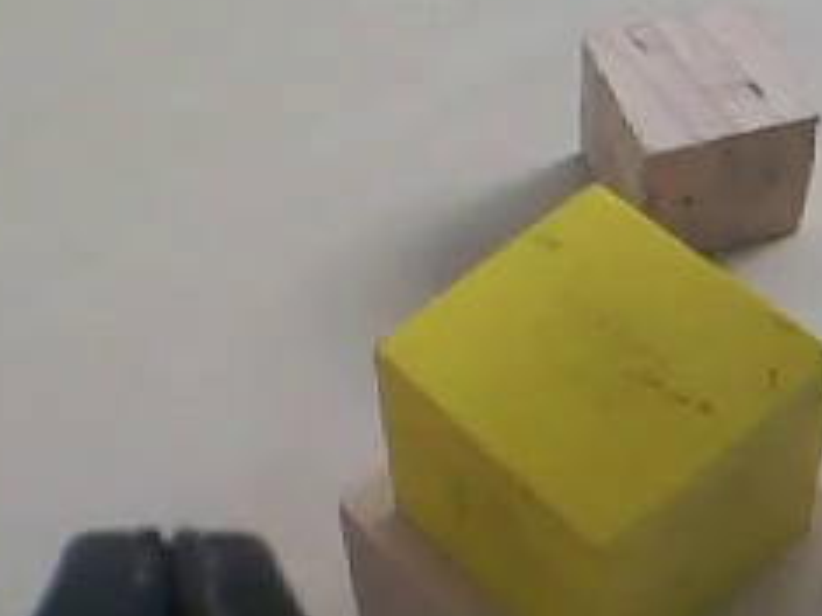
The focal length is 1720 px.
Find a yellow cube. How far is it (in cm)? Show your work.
Position in the image: (603, 411)
Edge pixels: (465, 278), (757, 570)
Apparent size = √((757 − 465)² + (570 − 278)²) = 413 px
Physical size ≈ 8.1 cm
Depth = focal length × physical size ÷ apparent size = 1720 × 8.1 ÷ 413 = 33.7 cm
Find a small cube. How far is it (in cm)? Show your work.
Position in the image: (697, 113)
Edge pixels: (585, 155), (816, 115)
Apparent size = √((816 − 585)² + (155 − 115)²) = 234 px
Physical size ≈ 6.8 cm
Depth = focal length × physical size ÷ apparent size = 1720 × 6.8 ÷ 234 = 50.0 cm
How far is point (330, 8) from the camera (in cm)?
59.1
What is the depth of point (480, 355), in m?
0.322
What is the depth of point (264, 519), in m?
0.462
